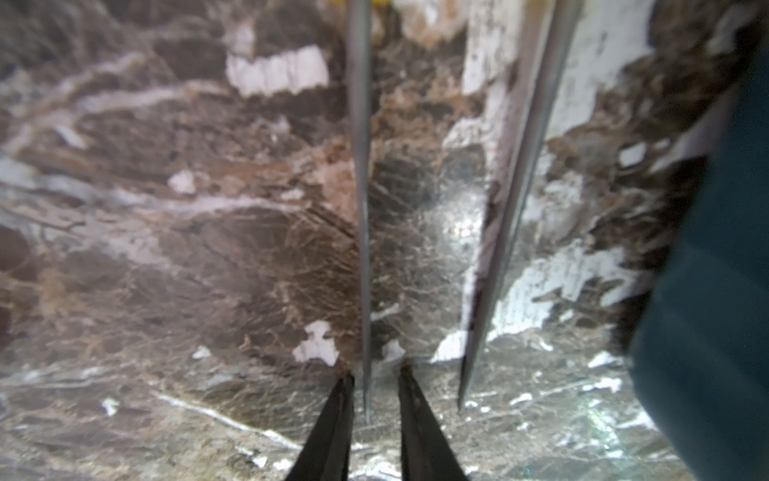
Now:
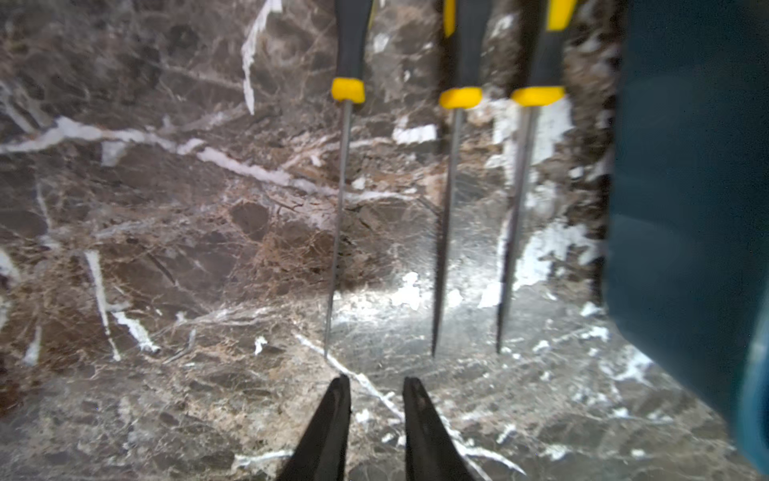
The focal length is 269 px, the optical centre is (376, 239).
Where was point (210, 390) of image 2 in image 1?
[67, 449]
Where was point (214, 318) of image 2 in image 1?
[22, 380]
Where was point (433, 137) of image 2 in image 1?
[322, 79]
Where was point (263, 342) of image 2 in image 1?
[114, 403]
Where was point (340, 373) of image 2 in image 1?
[239, 430]
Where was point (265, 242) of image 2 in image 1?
[46, 284]
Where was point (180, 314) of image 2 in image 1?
out of view
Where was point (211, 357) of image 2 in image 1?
[47, 420]
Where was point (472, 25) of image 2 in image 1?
out of view
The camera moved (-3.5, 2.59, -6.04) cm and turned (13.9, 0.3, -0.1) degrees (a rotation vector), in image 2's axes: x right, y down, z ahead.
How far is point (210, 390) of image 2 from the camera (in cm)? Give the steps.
Same point in image 1: (67, 449)
Lens distortion: small, but non-square pixels can throw off triangulation
Depth ≈ 14.5 cm
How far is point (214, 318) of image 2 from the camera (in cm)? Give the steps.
Same point in image 1: (22, 380)
Lens distortion: small, but non-square pixels can throw off triangulation
Depth ≈ 13.4 cm
